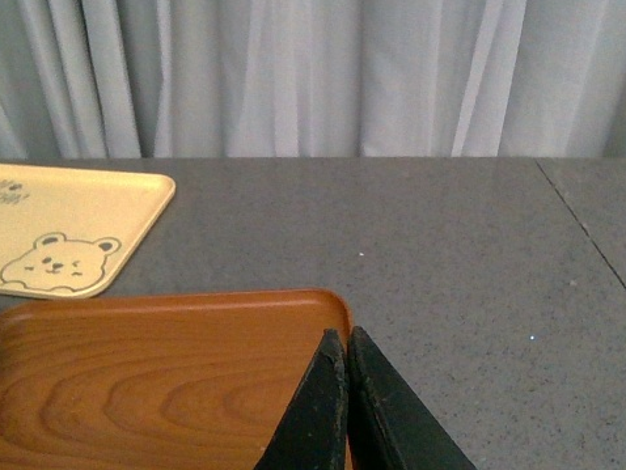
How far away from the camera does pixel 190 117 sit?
0.682 m

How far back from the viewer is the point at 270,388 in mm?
386

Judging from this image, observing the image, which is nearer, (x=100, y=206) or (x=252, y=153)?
(x=100, y=206)

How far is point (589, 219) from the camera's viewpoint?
584 mm

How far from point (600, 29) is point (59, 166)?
0.691 metres

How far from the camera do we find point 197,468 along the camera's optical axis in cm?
33.4

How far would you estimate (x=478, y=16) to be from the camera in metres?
0.574

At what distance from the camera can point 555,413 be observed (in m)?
0.371

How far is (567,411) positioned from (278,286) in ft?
0.831

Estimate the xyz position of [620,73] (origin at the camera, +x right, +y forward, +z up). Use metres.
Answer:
(0.388, 0.657, 0.204)

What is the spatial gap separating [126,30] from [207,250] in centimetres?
29.9

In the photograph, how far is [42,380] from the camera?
1.282ft

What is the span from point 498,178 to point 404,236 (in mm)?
189

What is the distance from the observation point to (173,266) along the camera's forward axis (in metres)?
0.511

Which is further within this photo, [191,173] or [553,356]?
[191,173]

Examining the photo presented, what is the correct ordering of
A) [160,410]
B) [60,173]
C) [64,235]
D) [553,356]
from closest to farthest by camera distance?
[160,410] < [553,356] < [64,235] < [60,173]

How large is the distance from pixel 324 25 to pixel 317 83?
7.0cm

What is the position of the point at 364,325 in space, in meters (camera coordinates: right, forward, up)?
(0.043, 0.443, -0.076)

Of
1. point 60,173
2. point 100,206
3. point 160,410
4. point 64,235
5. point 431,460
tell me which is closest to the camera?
point 431,460

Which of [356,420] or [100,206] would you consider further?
[100,206]

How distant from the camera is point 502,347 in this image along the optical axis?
423 mm

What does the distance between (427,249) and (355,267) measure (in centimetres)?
8.1

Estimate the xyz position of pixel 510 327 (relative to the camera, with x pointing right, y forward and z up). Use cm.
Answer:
(16.6, 44.2, -7.8)
